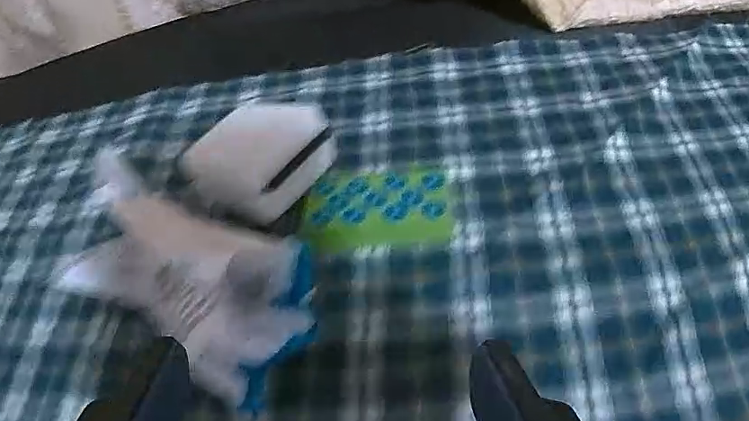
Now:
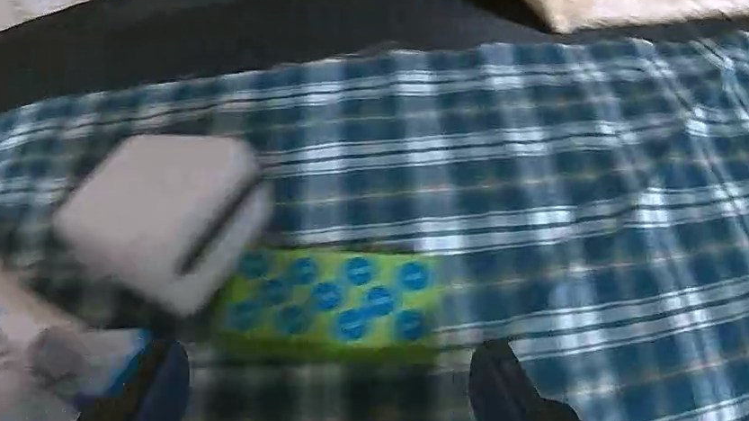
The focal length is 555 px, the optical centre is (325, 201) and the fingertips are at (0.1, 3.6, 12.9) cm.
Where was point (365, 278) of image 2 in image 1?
[400, 185]
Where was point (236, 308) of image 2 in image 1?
[312, 216]
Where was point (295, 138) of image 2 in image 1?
[354, 110]
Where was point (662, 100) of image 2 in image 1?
[635, 76]
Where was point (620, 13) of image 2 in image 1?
[607, 14]
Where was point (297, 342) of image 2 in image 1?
[354, 232]
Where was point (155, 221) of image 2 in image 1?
[250, 161]
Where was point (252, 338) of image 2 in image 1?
[321, 233]
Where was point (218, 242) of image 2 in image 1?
[295, 170]
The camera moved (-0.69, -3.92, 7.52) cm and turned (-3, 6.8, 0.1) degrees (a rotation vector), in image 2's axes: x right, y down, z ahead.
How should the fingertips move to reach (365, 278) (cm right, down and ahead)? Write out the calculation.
Same point in image 1: (400, 185)
Lens distortion: small
With the camera's turn undone = (400, 185) rotated by (3, -6.8, -0.1) degrees = (334, 156)
Disparity in y = 156 - 278 = -122 px
Pixels from centre = 156 - 201 = -45 px
Depth = (focal length * move down - pixels from centre * move ahead) / disparity = (555 * (-3.92) - (-45) * 7.52) / (-122) = (-2175.6 - (-338.4)) / (-122) = -1837.2 / (-122) = 15.1 cm
Right of the camera = (x - centre x) * depth / focal length = (365 - 325) * 15.1 / 555 = 1.1 cm
Down from the camera = (y - centre y) * depth / focal length = (278 - 201) * 15.1 / 555 = 2.1 cm
From the fingertips = (right, down, depth) - fingertips = (1.1, 2.1, 15.1) - (0.1, 3.6, 12.9) = (1.0, -1.5, 2.2) cm
Between the fingers? no
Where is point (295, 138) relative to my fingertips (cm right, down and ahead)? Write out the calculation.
Same point in image 1: (354, 110)
Lens distortion: small
With the camera's turn undone = (354, 110) rotated by (3, -6.8, -0.1) degrees = (288, 80)
Disparity in y = 80 - 138 = -58 px
Pixels from centre = 80 - 201 = -121 px
Depth = (focal length * move down - pixels from centre * move ahead) / disparity = (555 * (-3.92) - (-121) * 7.52) / (-58) = (-2175.6 - (-909.92)) / (-58) = -1265.68 / (-58) = 21.8 cm
Right of the camera = (x - centre x) * depth / focal length = (295 - 325) * 21.8 / 555 = -1.2 cm
Down from the camera = (y - centre y) * depth / focal length = (138 - 201) * 21.8 / 555 = -2.5 cm
From the fingertips = (right, down, depth) - fingertips = (-1.2, -2.5, 21.8) - (0.1, 3.6, 12.9) = (-1.3, -6.1, 8.9) cm
Between the fingers? no
